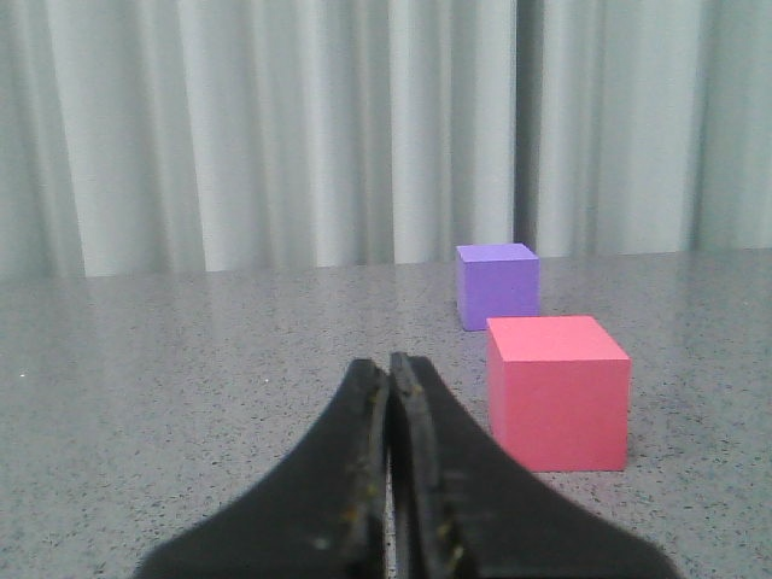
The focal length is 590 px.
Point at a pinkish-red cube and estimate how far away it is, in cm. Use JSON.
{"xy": [557, 392], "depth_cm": 29.0}
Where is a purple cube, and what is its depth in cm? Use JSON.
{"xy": [497, 284], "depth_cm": 48.4}
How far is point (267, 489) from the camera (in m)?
0.071
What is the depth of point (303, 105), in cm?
69.9
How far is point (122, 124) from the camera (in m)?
0.702
